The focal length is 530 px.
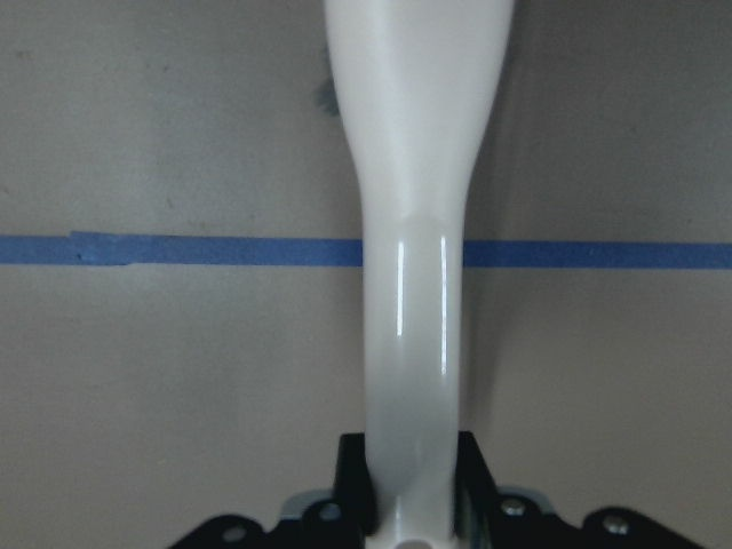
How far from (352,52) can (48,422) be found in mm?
173

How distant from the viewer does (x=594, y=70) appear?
159mm

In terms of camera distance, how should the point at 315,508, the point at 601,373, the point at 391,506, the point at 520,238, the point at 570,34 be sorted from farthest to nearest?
the point at 601,373 > the point at 520,238 > the point at 570,34 > the point at 391,506 > the point at 315,508

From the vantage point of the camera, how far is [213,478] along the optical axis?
209mm

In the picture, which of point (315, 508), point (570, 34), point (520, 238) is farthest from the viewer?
point (520, 238)

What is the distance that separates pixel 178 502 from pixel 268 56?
0.569 ft

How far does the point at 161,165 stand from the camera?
0.161m

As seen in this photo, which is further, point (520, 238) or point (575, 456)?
point (575, 456)

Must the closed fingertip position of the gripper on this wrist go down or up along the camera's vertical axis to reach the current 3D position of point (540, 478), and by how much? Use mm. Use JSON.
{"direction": "down", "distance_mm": 28}

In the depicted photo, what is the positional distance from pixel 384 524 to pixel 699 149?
15.1 cm

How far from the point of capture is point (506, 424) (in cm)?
21.0

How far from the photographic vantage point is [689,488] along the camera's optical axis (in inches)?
9.13

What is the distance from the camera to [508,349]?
0.644ft

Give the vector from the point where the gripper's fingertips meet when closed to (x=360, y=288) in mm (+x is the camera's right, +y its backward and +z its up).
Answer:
(-15, -22, 54)

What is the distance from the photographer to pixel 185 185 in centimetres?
16.4

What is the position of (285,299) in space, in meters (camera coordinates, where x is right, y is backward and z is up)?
(-0.030, -0.181, -0.010)

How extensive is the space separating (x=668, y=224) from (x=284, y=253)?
0.432 ft

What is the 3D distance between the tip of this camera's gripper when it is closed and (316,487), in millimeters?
71

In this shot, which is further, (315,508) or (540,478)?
(540,478)

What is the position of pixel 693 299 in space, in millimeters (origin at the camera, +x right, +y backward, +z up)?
(118, -194, -10)

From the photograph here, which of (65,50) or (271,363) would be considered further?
(271,363)

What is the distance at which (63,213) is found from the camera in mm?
164

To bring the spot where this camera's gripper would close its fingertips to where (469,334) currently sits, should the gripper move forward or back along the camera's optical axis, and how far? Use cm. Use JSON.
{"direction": "forward", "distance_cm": 3.3}

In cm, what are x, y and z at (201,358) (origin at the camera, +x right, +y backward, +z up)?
(-6.1, -18.8, -3.1)

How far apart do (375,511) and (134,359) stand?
0.103 meters

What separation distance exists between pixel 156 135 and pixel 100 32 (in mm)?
30

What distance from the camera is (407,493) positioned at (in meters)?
0.133
